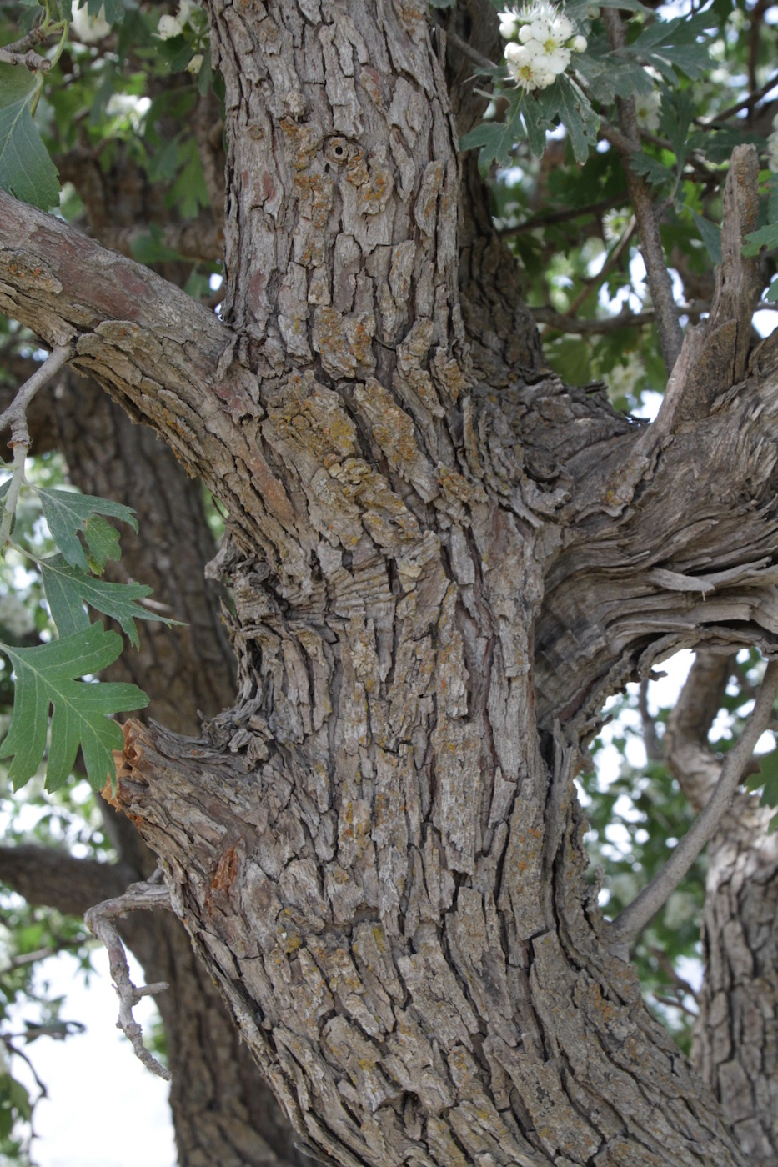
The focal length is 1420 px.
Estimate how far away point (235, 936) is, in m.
0.728
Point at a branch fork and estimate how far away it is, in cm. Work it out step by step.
Location: (119, 959)
Edge pixels: (128, 887), (152, 1071)
Size in the image = sqrt((152 - 128)**2 + (1071 - 887)**2) = 186 px
Actual size ~ 9.8 cm
Distance = focal length * actual size / size in the image = 1420 * 9.8 / 186 = 74.8 cm
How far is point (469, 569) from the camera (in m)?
0.765
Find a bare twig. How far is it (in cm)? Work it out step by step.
Location: (646, 212)
Edge pixels: (608, 8), (670, 369)
Size in the image = sqrt((670 - 608)**2 + (369 - 8)**2) = 366 px
Actual size ~ 23.1 cm
Distance = focal length * actual size / size in the image = 1420 * 23.1 / 366 = 89.6 cm
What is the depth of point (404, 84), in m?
0.779
